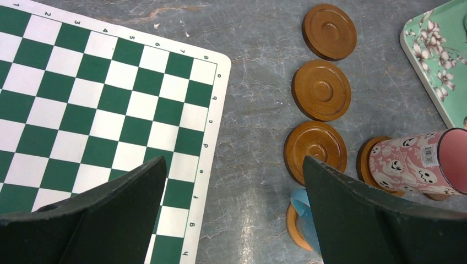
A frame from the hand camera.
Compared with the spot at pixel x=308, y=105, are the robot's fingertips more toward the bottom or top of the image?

Bottom

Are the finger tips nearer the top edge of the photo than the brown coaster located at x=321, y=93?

No

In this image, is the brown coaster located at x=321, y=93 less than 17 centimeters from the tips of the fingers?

No

